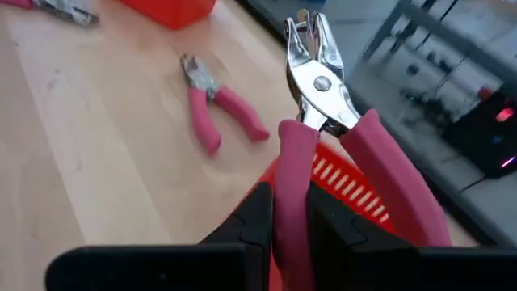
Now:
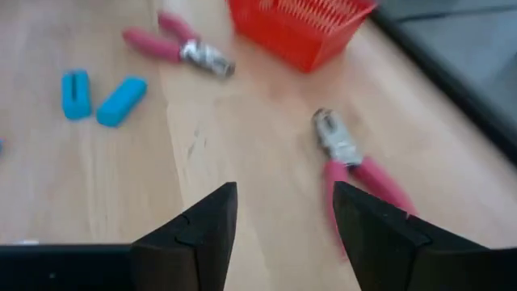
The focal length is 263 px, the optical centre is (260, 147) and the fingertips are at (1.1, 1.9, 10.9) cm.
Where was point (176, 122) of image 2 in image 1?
[32, 61]
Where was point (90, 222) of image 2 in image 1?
out of view
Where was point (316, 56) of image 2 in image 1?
[181, 14]
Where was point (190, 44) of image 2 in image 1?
out of view
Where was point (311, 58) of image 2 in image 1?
[176, 16]
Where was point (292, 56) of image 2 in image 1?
[158, 13]
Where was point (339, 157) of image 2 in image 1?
[198, 85]
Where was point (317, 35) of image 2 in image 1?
out of view
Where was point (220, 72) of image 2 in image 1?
[83, 19]
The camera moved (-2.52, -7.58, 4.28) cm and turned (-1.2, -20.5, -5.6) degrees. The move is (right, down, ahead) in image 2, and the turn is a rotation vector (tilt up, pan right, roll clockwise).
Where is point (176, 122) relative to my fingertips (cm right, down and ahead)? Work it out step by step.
Match in image 1: (32, 61)
Lens distortion: small
Corrected for the turn = (32, 61) rotated by (1.2, 20.5, 5.6) degrees = (168, 58)
Shift in y = 58 - 122 = -64 px
Pixels from centre = 58 - 147 = -89 px
Depth = (focal length * move down - pixels from centre * move ahead) / shift = (263 * (-7.58) - (-89) * 4.28) / (-64) = (-1993.54 - (-380.92)) / (-64) = -1612.62 / (-64) = 25.2 cm
Right of the camera = (x - centre x) * depth / focal length = (176 - 260) * 25.2 / 263 = -8.0 cm
Down from the camera = (y - centre y) * depth / focal length = (122 - 147) * 25.2 / 263 = -2.4 cm
From the fingertips = (right, down, depth) - fingertips = (-8.0, -2.4, 25.2) - (1.1, 1.9, 10.9) = (-9.1, -4.3, 14.3) cm
Between the fingers? no
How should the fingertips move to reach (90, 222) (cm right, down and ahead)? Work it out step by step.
Match in image 1: out of view, so can't triangulate
Depth: about 19.0 cm
Right of the camera = (x - centre x) * depth / focal length = (90 - 260) * 19.0 / 263 = -12.3 cm
Down from the camera = (y - centre y) * depth / focal length = (222 - 147) * 19.0 / 263 = 5.4 cm
From the fingertips = (right, down, depth) - fingertips = (-12.3, 5.4, 19.0) - (1.1, 1.9, 10.9) = (-13.4, 3.5, 8.1) cm
Between the fingers? no
